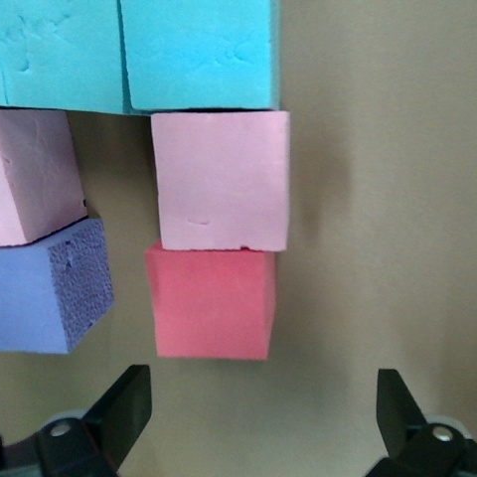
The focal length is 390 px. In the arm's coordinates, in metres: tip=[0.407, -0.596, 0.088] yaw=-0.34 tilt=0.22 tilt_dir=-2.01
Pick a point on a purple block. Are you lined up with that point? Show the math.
Purple block: pixel (38, 295)
Spot straight below the gripper: (271, 337)
Gap right in the picture ≈ -0.118 m
Gap up in the picture ≈ 0.026 m
Picture right, in the arm's axes = (cos(yaw), sin(yaw)) = (cos(-0.34), sin(-0.34)) = (0.943, -0.333)
Picture up, in the arm's axes = (-sin(yaw), cos(yaw)) = (0.333, 0.943)
Move = gap right × picture right + gap up × picture up = -0.118 × (0.943, -0.333) + 0.026 × (0.333, 0.943) = (-0.103, 0.064) m
New position = tip + move = (0.407, -0.596) + (-0.103, 0.064) = (0.304, -0.532) m
Length of the move = √((-0.103)² + 0.064²) = 0.121 m
Lined up (within 0.02 m)? 0.121 ≥ 0.02, so no
